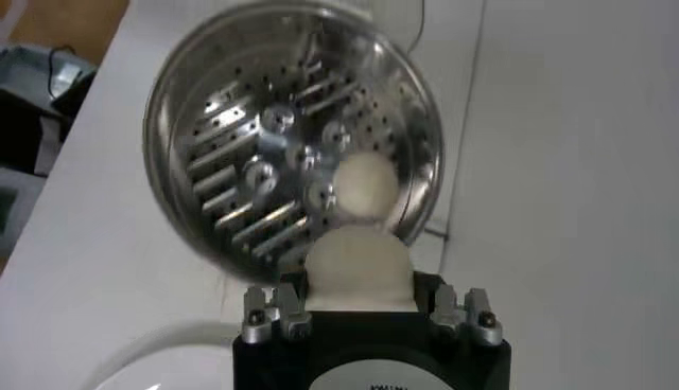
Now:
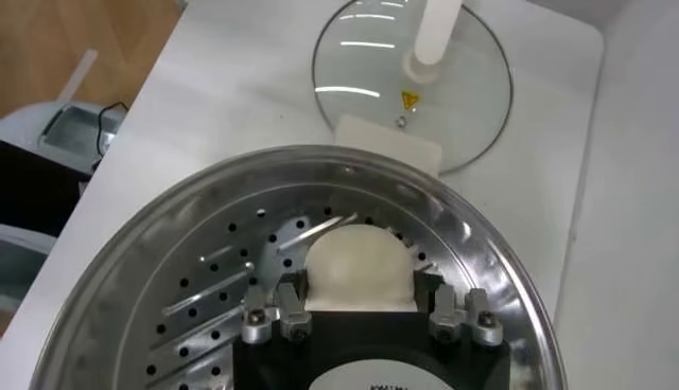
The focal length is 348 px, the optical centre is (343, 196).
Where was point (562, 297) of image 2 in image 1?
[462, 153]
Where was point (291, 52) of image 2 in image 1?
out of view
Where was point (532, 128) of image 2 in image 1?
[439, 39]
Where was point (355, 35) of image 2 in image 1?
out of view
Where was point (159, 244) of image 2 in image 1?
[195, 69]
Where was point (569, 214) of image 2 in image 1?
[465, 99]
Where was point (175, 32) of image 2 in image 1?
out of view
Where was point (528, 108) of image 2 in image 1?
[437, 25]
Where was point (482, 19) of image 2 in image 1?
out of view
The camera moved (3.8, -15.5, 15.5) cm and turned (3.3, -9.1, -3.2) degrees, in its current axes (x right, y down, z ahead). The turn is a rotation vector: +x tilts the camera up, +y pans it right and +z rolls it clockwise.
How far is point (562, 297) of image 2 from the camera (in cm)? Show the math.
Same point in image 1: (462, 153)
Lens distortion: small
Without the rotation = (462, 153) rotated by (-3.3, 9.1, 3.2) degrees = (529, 180)
Parallax in y = 180 - 297 = -117 px
Pixels from centre = 180 - 196 = -16 px
Depth = (focal length × move down - pixels from centre × move ahead) / parallax = (348 × (-15.5) - (-16) × 15.5) / (-117) = (-5394 - (-248)) / (-117) = -5146 / (-117) = 44.0 cm
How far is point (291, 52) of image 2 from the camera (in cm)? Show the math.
Same point in image 1: out of view, so can't triangulate
Depth by eye ≈ 48.5 cm
